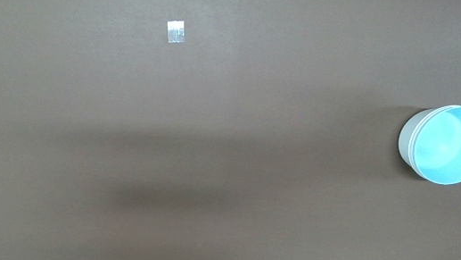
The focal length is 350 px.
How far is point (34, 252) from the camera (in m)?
0.590
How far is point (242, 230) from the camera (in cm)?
58.9
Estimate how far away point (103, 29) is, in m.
0.505
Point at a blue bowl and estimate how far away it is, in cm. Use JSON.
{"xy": [439, 145], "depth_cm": 54.8}
